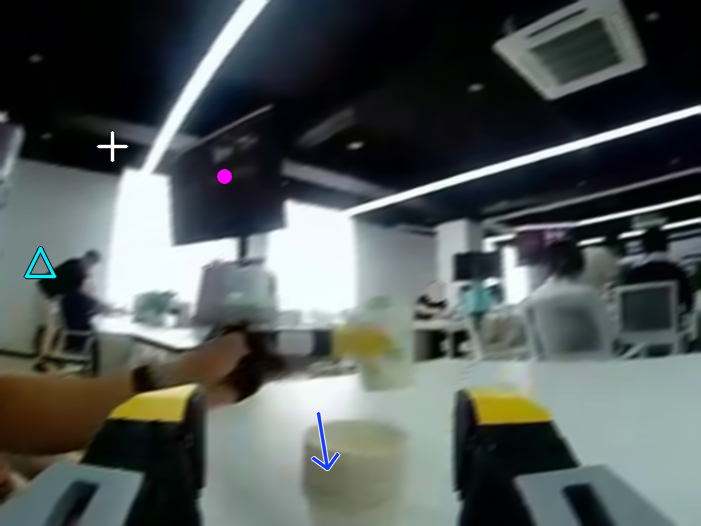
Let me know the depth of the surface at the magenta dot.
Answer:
1.10 m
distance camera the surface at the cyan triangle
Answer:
3.52 m
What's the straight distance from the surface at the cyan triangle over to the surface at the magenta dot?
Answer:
4.41 m
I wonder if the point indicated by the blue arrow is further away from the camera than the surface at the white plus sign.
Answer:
No
